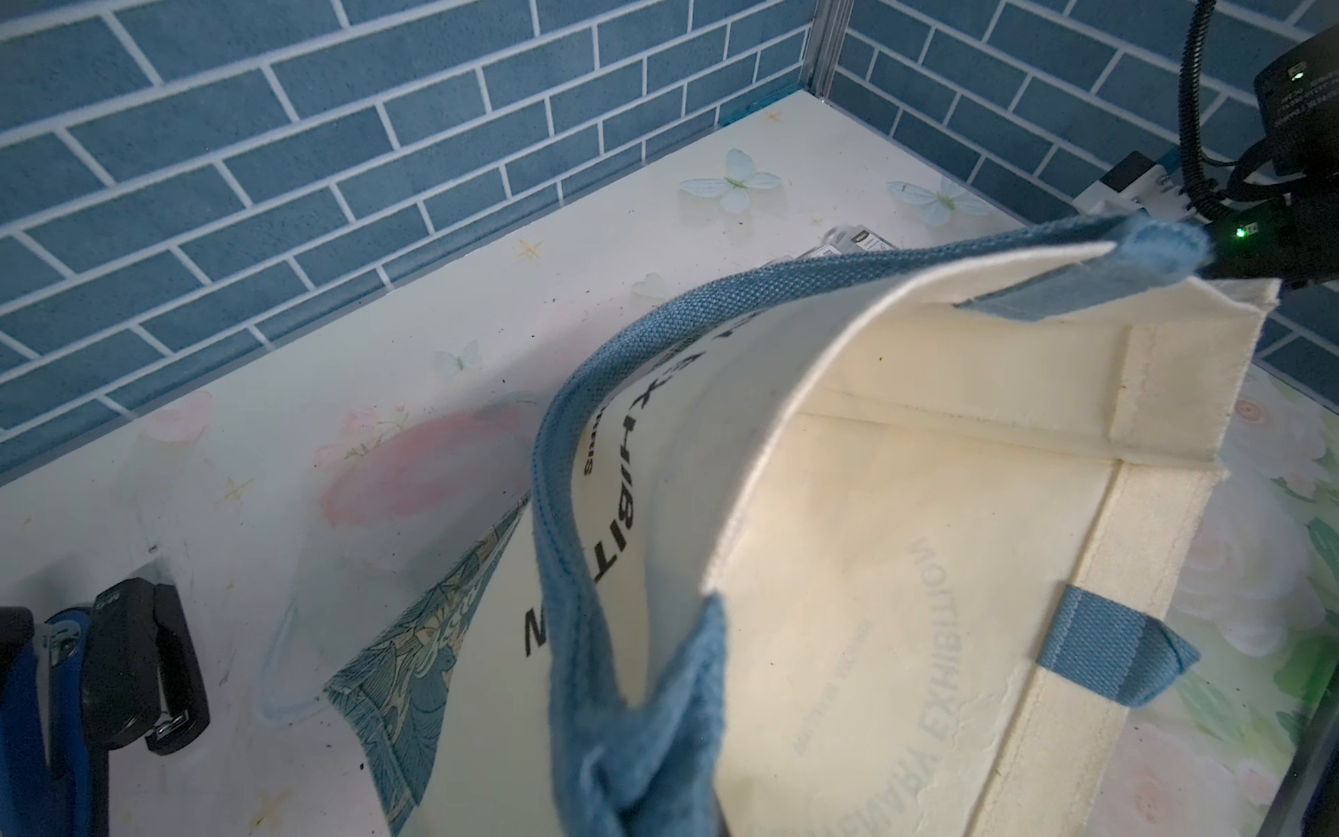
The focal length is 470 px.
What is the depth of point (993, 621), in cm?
21.5
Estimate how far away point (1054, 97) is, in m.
0.514
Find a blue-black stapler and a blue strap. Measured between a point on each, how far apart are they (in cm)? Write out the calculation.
Blue-black stapler: pixel (137, 681), depth ≈ 27.1 cm
Blue strap: pixel (1109, 646), depth ≈ 21.1 cm
Offset across the image ≈ 50.9 cm
Depth offset = 27.1 - 21.1 = 6.0 cm
Distance = √(offset across the image² + depth offset²) = √(50.9² + 6.0²) = 51.3 cm
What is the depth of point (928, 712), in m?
0.209
